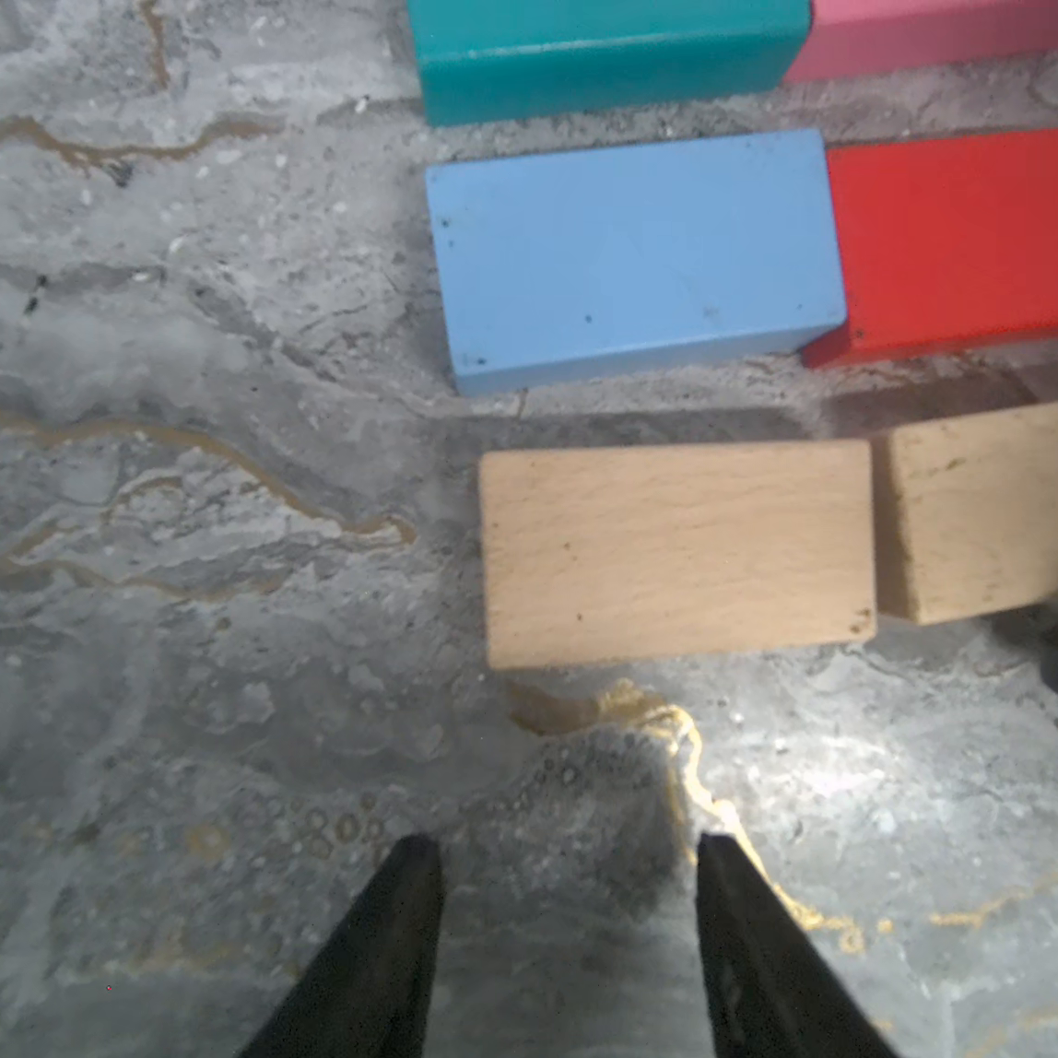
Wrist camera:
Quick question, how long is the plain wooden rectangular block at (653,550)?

The estimate for the length of the plain wooden rectangular block at (653,550) is 5.8 cm.

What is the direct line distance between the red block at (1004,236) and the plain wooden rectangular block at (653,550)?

The distance from the red block at (1004,236) to the plain wooden rectangular block at (653,550) is 7.2 cm.

